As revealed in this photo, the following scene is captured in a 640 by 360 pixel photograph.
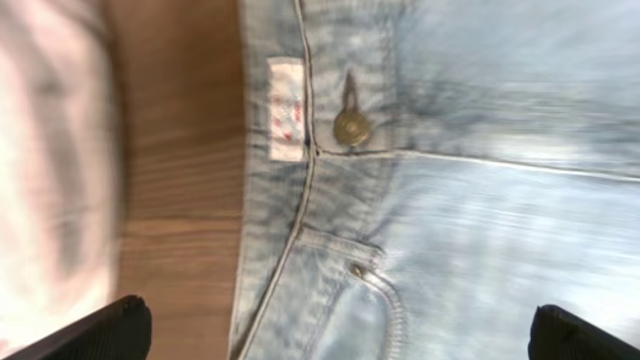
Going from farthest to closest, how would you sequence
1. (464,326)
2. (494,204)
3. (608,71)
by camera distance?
(464,326) > (494,204) > (608,71)

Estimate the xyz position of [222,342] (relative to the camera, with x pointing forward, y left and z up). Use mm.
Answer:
(283, 67, -113)

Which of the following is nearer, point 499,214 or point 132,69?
point 132,69

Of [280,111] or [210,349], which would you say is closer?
[280,111]

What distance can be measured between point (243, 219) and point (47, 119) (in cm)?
10.7

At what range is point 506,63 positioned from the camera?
0.189 m

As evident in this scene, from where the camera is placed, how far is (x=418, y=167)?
8.51 inches

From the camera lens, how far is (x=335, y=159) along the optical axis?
0.217 meters

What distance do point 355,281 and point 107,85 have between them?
0.579 feet

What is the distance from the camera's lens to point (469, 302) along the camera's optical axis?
25.6 centimetres

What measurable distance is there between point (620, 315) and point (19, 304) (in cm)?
37.3

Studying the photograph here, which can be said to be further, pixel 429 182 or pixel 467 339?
pixel 467 339

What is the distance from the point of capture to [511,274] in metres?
0.244

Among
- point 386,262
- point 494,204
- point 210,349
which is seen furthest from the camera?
point 210,349

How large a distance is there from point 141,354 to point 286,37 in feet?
0.482

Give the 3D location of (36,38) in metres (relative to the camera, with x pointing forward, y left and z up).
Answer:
(0.174, 0.119, 0.060)

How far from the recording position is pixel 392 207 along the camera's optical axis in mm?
228

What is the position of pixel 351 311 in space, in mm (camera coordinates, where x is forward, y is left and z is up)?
(265, -22, -87)

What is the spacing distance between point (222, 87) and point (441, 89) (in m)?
0.110

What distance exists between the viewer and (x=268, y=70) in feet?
0.651

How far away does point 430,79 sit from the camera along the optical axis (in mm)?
195

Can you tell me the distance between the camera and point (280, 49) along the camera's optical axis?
0.635 ft

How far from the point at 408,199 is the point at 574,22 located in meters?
0.119
